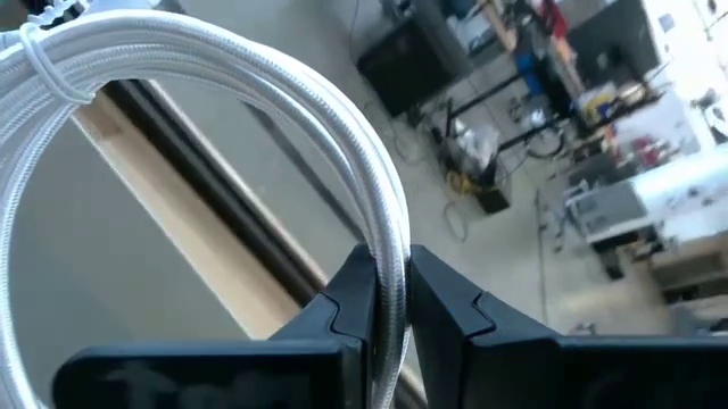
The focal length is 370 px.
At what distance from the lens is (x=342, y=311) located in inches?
2.67

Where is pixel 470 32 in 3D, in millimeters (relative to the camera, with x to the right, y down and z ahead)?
(754, -1191, 2578)

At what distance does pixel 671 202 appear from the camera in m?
3.754

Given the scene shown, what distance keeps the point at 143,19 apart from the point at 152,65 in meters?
0.011

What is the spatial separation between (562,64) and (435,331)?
262.8 cm

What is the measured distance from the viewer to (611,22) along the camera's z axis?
1.922 metres

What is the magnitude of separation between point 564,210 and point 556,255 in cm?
66.8

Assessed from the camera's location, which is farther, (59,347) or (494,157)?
(494,157)

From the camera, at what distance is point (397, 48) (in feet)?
8.078

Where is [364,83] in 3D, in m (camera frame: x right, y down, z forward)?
(0.012, -0.811, 2.527)

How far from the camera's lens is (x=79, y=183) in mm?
199

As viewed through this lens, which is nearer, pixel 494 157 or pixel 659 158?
pixel 494 157

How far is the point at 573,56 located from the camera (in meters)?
2.219

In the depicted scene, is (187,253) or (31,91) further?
(187,253)

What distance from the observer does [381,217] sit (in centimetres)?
9.3

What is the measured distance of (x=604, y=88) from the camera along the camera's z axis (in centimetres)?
218.5

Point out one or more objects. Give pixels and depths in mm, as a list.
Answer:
- coil (390,245): 92 mm

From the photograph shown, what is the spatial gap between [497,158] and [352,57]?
158.5 cm
